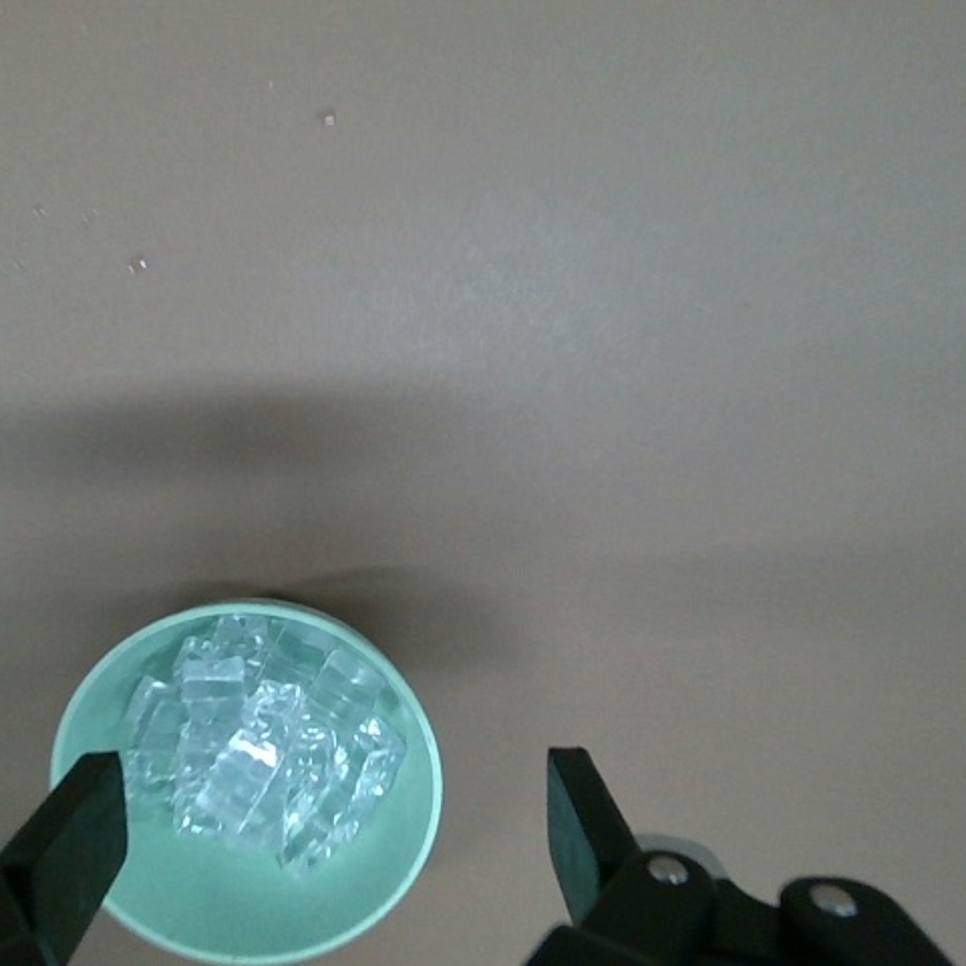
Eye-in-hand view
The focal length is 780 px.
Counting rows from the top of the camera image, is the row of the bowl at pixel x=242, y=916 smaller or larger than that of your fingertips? The row number is larger for the bowl at pixel x=242, y=916.
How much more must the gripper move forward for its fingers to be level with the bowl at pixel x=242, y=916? 11.7 cm or so.
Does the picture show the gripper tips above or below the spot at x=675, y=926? In the picture, the gripper tips are above the spot at x=675, y=926.
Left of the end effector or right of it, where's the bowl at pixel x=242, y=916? left
